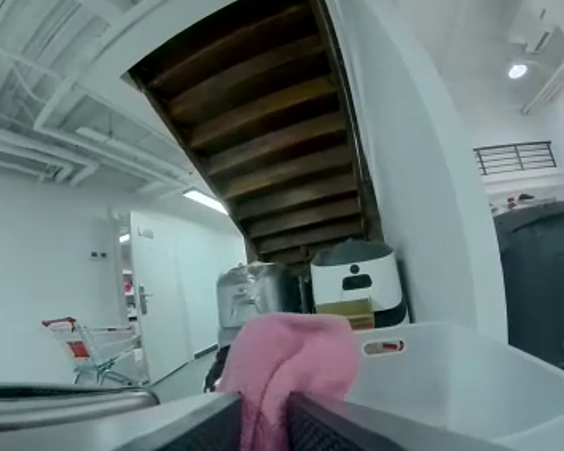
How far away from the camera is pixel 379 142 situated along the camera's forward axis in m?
1.562

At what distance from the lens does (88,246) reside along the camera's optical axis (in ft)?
6.689

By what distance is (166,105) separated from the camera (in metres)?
1.666

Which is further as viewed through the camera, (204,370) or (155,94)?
(204,370)

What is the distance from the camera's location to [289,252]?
267.7 centimetres

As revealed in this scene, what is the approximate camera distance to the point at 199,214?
4077mm

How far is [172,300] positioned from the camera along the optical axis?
2.876m

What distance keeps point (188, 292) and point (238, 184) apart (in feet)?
6.553

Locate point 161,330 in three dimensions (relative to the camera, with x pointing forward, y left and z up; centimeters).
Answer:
(248.8, 144.8, -121.4)

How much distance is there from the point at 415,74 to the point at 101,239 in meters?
2.844

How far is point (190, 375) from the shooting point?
2351 mm

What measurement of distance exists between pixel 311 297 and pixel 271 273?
0.704m

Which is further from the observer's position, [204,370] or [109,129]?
[204,370]

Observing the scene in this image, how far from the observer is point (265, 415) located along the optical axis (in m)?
0.085

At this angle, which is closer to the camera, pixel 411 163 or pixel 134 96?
pixel 411 163

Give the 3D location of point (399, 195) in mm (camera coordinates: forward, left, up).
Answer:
(1368, -682, 194)

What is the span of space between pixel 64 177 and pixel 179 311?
2.116m

